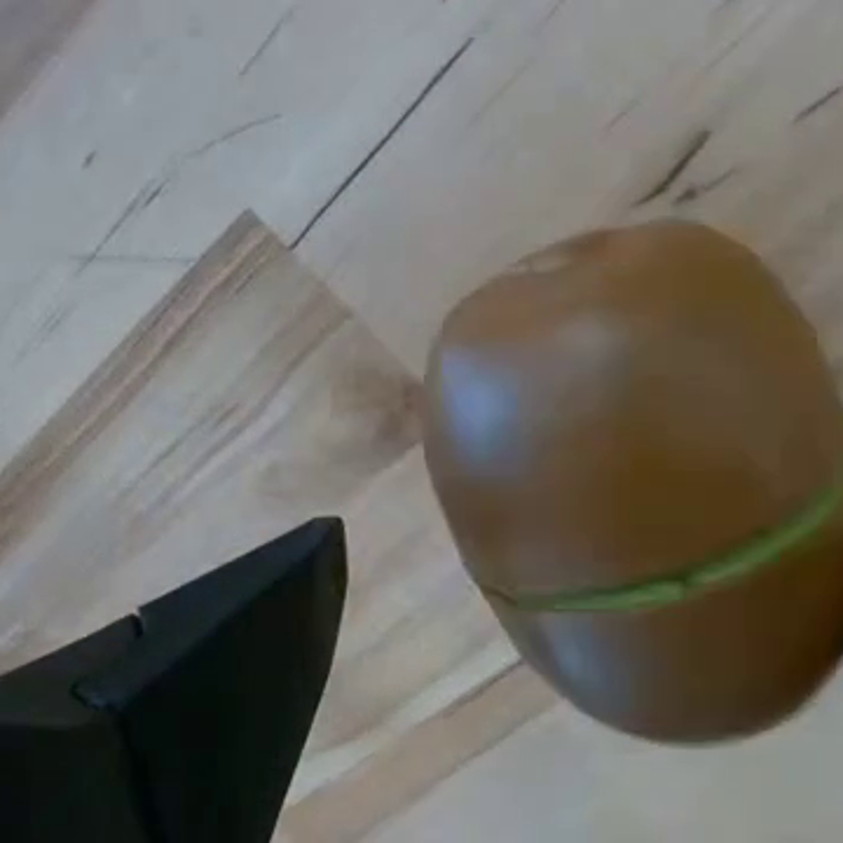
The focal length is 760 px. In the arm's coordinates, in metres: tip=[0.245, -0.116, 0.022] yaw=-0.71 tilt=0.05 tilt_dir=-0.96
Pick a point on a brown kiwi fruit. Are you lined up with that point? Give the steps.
Brown kiwi fruit: pixel (647, 478)
Going straight down, the gripper lands at: (592, 561)
Offset right in the image ≈ 0.003 m
Offset up in the image ≈ 0.022 m
Image right, in the arm's axes = (cos(yaw), sin(yaw)) = (cos(-0.71), sin(-0.71)) = (0.758, -0.652)
Image up, in the arm's axes = (-sin(yaw), cos(yaw)) = (0.652, 0.758)
Move = offset right × image right + offset up × image up = 0.003 × (0.758, -0.652) + 0.022 × (0.652, 0.758) = (0.017, 0.015) m
New position = tip + move = (0.245, -0.116) + (0.017, 0.015) = (0.262, -0.101) m
Distance to move = √(0.017² + 0.015²) = 0.023 m
Lined up (within 0.02 m)? 0.023 ≥ 0.02, so no
